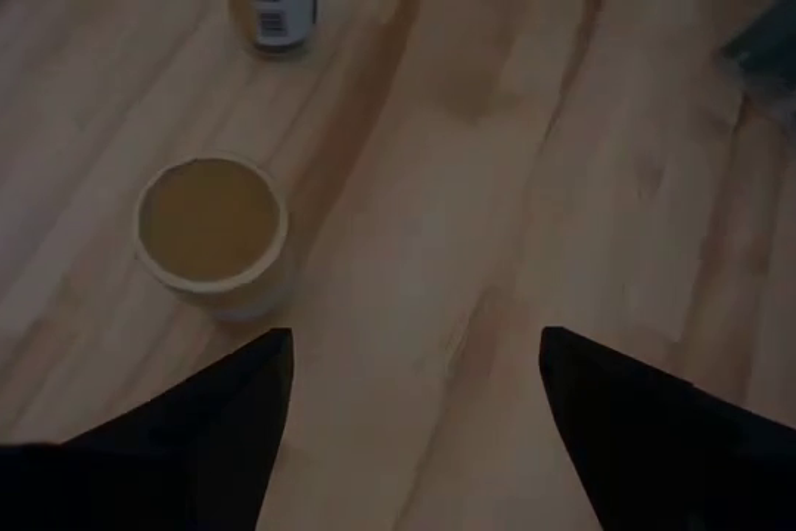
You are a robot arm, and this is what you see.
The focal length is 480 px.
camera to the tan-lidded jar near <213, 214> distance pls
around 18.4 cm
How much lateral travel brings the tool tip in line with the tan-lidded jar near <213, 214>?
7.4 cm left
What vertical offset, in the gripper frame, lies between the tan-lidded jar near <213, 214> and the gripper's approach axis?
1.3 cm up
